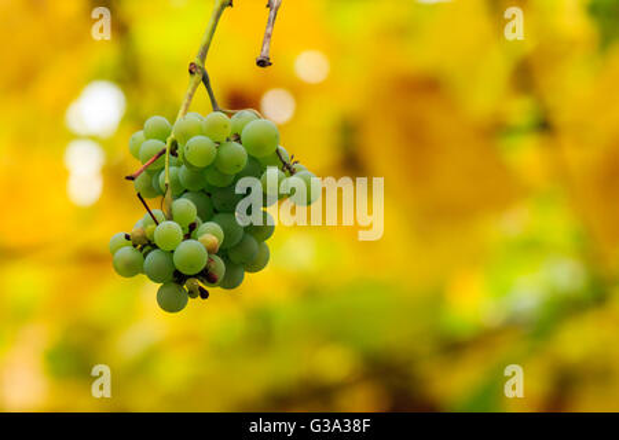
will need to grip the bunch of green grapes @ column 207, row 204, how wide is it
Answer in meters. 0.082 meters
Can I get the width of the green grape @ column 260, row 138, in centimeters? 1.4 centimeters
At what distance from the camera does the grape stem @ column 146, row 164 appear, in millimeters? 386 millimeters
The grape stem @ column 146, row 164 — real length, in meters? 0.019 meters
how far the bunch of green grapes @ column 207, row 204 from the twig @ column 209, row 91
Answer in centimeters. 4.9 centimeters
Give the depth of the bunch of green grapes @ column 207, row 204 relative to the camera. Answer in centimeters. 41.5 centimeters
